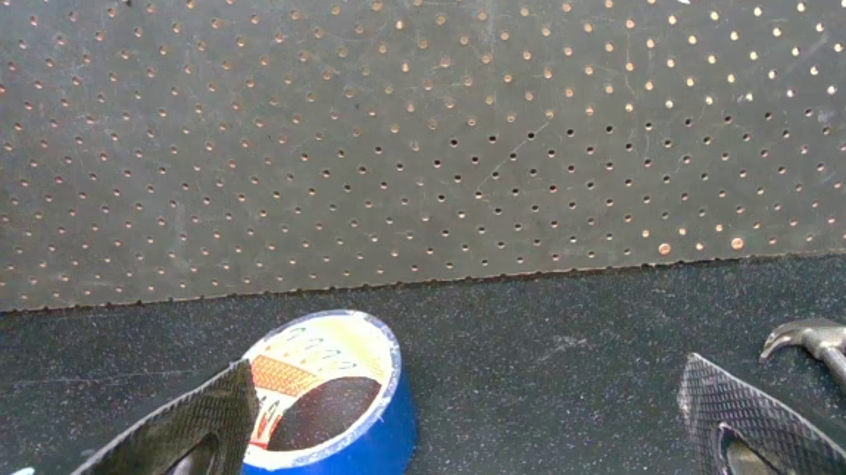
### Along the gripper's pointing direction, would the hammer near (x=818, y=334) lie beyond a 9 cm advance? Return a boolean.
true

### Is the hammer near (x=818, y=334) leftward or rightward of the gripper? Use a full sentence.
The lateral correction needed for the hammer near (x=818, y=334) is to the right.

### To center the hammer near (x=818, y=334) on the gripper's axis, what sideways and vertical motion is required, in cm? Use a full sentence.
In the gripper frame, pointing the fingers straight at the hammer near (x=818, y=334) calls for a shift of 19.0 cm right and 10.9 cm down.

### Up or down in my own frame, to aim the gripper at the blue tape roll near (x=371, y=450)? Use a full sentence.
To aim directly at the blue tape roll near (x=371, y=450), the end effector must shift, in its own frame, down.

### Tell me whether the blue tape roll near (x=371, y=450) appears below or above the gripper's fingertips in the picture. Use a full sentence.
In the picture, the blue tape roll near (x=371, y=450) is below the gripper's fingertips.

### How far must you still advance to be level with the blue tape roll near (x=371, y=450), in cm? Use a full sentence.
The axial distance from the jaws to the blue tape roll near (x=371, y=450) is 5.9 cm.

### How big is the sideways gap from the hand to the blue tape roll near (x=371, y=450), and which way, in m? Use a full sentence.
The side offset from the fingertips to the blue tape roll near (x=371, y=450) works out to 0.043 m left.

